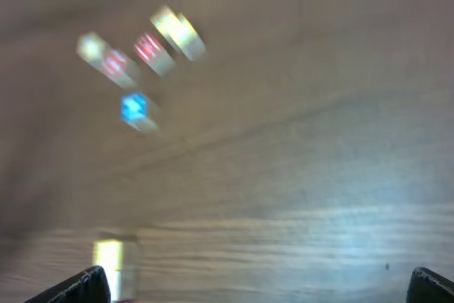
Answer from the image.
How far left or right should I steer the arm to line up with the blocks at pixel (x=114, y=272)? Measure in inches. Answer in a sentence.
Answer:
Laterally, the blocks at pixel (x=114, y=272) lies away from the gripper tips by 5.9 inches left.
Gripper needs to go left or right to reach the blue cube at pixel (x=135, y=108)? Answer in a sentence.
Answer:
Horizontally, the blue cube at pixel (x=135, y=108) is offset from the gripper to the left.
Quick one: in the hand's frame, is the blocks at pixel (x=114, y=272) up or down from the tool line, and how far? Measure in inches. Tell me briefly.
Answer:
It's 6.3 inches down.
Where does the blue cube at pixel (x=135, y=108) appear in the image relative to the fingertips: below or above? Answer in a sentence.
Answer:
In the image, the blue cube at pixel (x=135, y=108) is above the fingertips.
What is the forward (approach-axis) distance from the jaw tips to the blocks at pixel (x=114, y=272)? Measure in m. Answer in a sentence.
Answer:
The remaining forward travel before the fingers are even with the blocks at pixel (x=114, y=272) is 0.177 metres.
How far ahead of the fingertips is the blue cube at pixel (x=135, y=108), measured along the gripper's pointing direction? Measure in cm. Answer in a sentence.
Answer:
In the pointing direction, the distance still to close between the jaws and the blue cube at pixel (x=135, y=108) is 30.8 centimetres.
